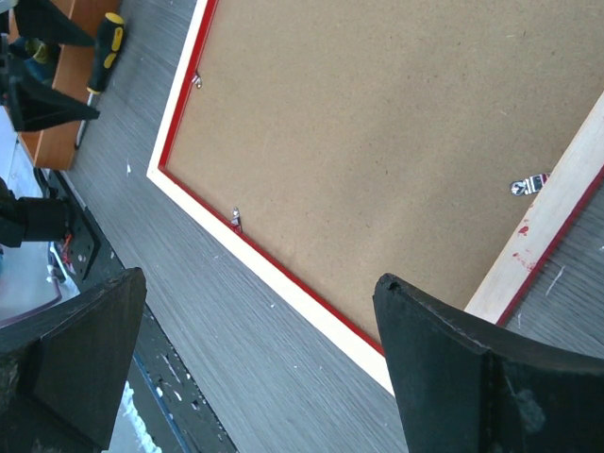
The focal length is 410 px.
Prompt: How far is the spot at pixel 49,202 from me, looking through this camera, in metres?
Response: 0.533 m

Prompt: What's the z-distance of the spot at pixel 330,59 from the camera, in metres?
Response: 0.280 m

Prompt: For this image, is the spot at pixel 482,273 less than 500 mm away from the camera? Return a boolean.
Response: True

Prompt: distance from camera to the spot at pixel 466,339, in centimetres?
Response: 8.8 cm

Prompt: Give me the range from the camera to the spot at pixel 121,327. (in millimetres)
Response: 122 mm

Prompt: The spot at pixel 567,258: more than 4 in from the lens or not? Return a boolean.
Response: True

